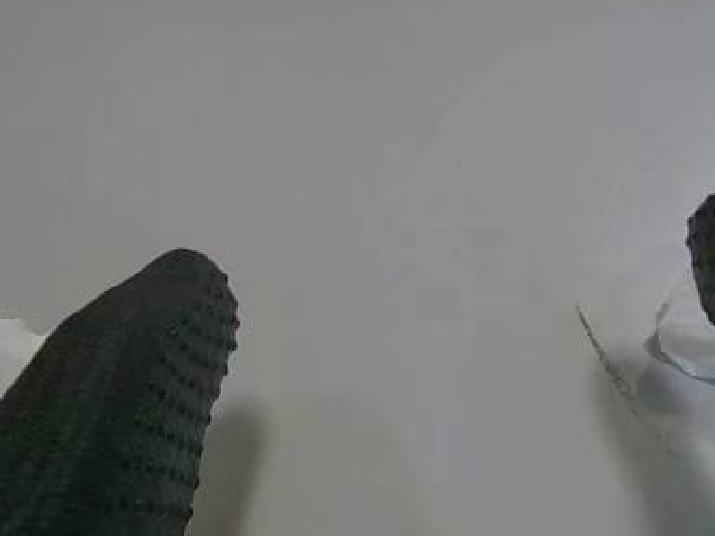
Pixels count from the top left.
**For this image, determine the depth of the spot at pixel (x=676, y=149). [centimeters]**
About 18.0 cm.

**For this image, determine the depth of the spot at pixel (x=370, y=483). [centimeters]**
That's 12.9 cm.

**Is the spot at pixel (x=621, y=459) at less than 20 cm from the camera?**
yes

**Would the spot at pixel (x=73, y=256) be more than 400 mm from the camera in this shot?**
no

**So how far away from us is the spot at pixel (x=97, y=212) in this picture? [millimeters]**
Looks like 197 mm.

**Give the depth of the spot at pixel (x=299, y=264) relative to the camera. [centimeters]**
16.9 cm or so.

